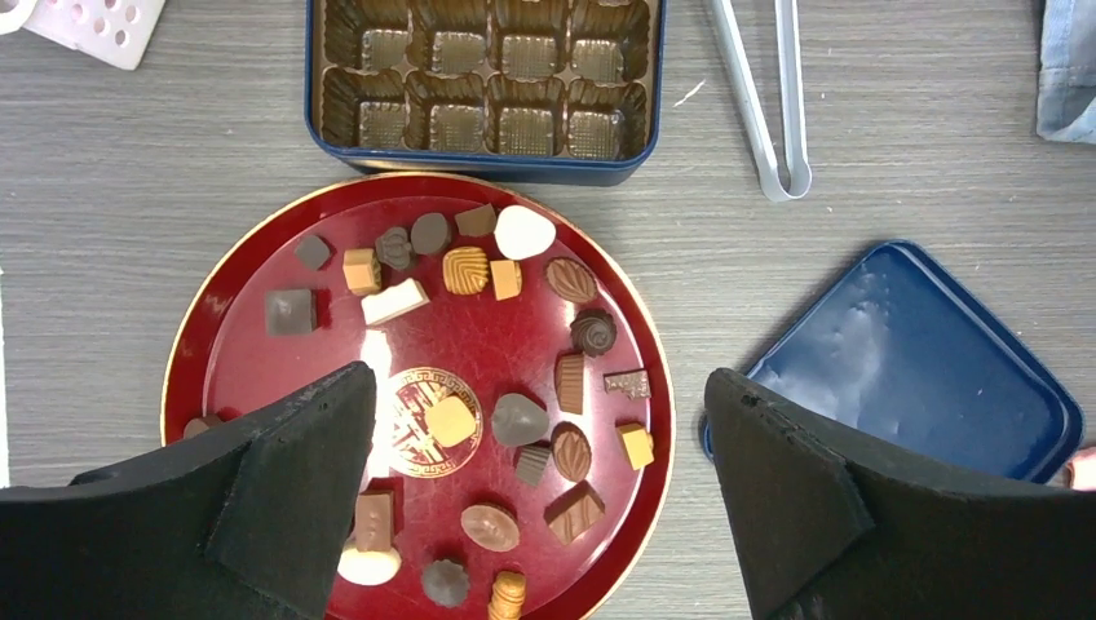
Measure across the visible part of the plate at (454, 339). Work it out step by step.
Real size ≈ 29.9 cm
Edge pixels: (164, 396), (671, 396)
Size in the image = 671 - 164 = 507 px
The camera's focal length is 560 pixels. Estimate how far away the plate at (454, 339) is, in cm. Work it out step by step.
Depth = focal length × real size / size in the image = 560 × 29.9 / 507 = 33.0 cm
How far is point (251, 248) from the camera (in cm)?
32.6
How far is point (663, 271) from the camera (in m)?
0.350
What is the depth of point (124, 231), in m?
0.343
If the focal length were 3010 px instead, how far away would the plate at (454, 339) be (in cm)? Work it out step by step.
Depth = focal length × real size / size in the image = 3010 × 29.9 / 507 = 177.5 cm
